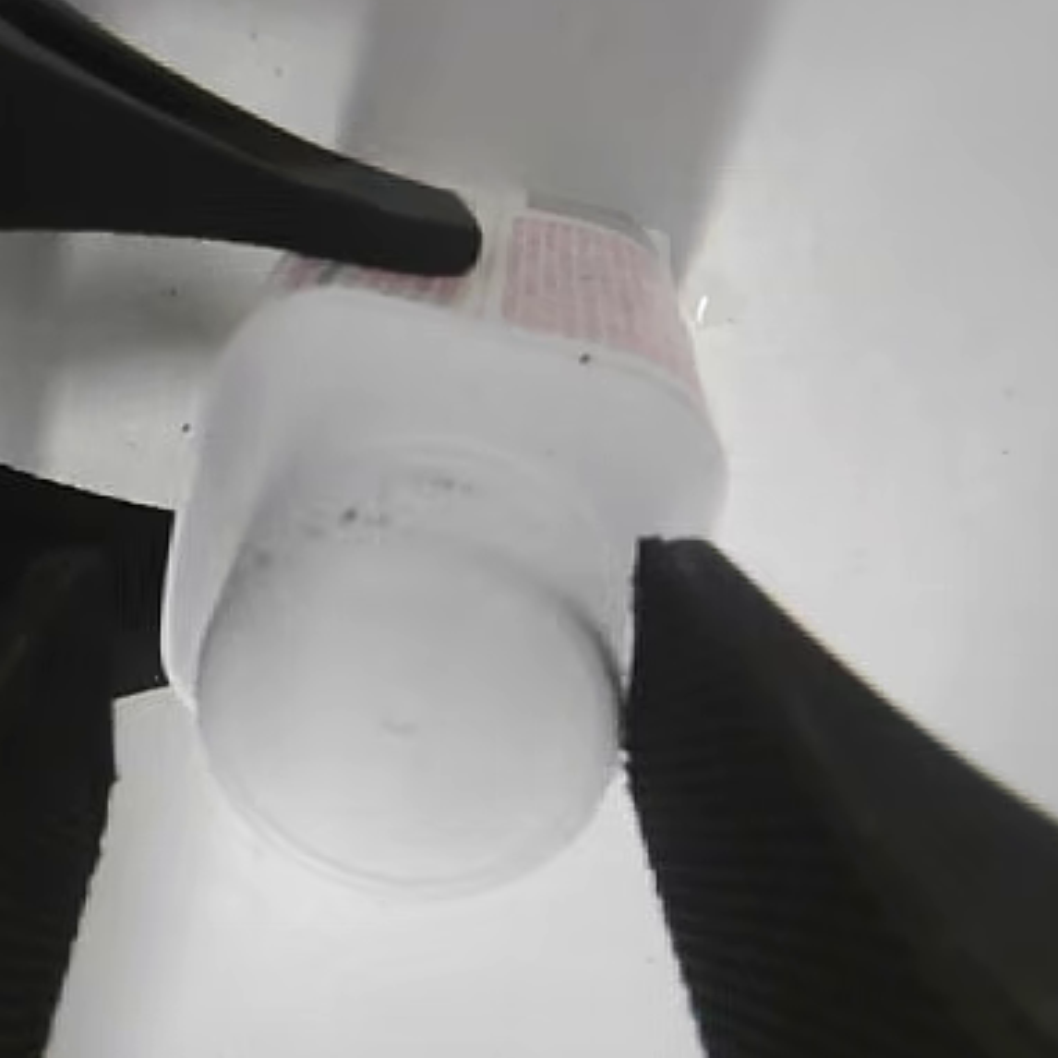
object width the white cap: 3.6 cm
